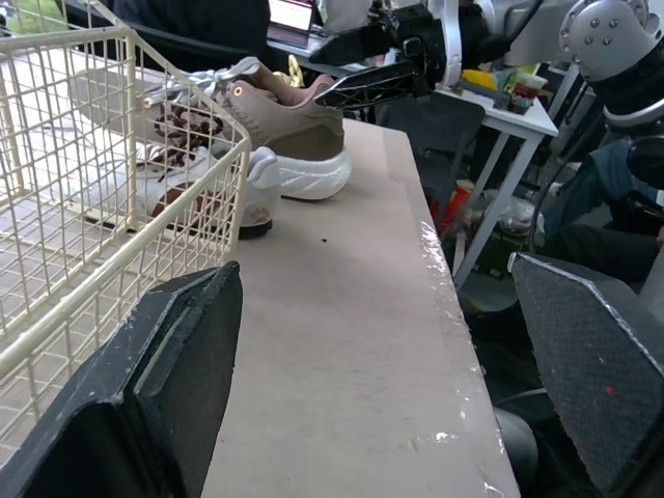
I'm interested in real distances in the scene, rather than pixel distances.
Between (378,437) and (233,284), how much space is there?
159 mm

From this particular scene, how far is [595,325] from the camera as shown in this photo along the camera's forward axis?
0.070 meters

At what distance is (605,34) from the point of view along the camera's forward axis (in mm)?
295

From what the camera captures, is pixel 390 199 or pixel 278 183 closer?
pixel 278 183

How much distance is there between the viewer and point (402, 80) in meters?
0.322

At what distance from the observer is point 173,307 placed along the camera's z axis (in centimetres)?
7.1

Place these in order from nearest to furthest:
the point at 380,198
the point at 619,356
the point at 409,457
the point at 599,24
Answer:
the point at 619,356
the point at 409,457
the point at 599,24
the point at 380,198

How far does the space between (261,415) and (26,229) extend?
209 mm

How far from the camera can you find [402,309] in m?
0.308

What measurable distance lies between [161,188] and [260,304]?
0.113 meters

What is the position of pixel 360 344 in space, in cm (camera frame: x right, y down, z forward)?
(1.5, 6.5, 26.7)

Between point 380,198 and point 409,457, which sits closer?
point 409,457

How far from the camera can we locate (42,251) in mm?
254

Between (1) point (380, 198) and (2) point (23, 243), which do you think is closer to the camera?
(2) point (23, 243)

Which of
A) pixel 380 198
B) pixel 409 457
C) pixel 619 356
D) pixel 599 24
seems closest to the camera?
pixel 619 356

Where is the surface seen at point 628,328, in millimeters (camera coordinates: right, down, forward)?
(46, 13, 64)

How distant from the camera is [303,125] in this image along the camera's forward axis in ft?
1.239

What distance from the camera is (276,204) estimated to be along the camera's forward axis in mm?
341

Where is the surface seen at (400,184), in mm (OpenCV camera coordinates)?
(79, -76, 509)

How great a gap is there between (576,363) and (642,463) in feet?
0.057

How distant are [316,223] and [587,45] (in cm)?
25.4

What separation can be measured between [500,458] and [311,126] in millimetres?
300

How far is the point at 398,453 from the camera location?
0.208 meters
